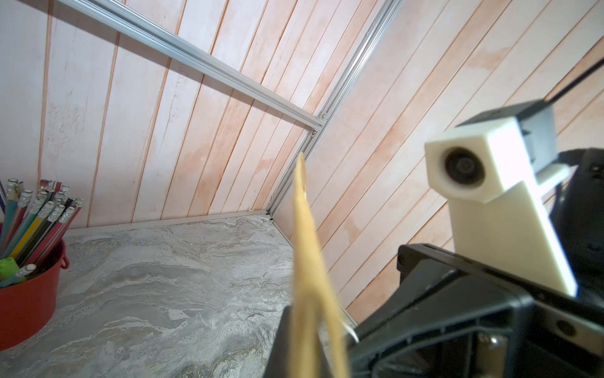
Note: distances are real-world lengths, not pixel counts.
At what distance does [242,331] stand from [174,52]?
1.616ft

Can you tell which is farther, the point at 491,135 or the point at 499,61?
the point at 499,61

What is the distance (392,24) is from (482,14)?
0.703 feet

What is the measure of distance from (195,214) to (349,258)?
51.7cm

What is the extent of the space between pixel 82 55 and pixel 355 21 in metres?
0.632

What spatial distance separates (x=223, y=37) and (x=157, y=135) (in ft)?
0.756

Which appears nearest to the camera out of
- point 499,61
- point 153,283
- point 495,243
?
point 495,243

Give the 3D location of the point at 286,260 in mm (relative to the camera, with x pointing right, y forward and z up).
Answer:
(-33, 676, -200)

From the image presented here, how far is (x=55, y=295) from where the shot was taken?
11.71 inches

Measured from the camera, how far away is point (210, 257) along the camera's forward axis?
0.529m

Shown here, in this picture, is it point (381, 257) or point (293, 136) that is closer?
point (381, 257)

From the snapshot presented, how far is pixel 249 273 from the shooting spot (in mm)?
557

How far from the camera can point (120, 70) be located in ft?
1.141

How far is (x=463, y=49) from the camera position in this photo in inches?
21.58

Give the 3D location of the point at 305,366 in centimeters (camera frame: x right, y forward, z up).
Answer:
(0.3, 6.3, -4.8)

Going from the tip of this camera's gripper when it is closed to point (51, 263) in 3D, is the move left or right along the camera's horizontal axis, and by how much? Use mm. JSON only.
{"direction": "left", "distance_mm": 311}

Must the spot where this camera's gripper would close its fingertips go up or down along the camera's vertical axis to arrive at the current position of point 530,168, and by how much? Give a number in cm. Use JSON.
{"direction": "up", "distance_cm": 6.0}

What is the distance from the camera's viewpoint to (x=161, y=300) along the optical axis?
39.6 centimetres

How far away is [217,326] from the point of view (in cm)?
41.5

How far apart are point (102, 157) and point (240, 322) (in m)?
0.405

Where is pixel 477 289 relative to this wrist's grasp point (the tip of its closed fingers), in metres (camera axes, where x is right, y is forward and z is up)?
(0.085, 0.004, 0.008)

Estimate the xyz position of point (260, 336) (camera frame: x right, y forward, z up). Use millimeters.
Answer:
(-77, 445, -282)

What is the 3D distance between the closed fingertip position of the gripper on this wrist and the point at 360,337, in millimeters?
31

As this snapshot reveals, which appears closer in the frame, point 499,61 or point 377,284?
point 499,61

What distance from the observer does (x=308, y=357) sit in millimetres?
65

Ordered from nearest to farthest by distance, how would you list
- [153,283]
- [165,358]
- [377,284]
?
[165,358]
[153,283]
[377,284]

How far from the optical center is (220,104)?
495 mm
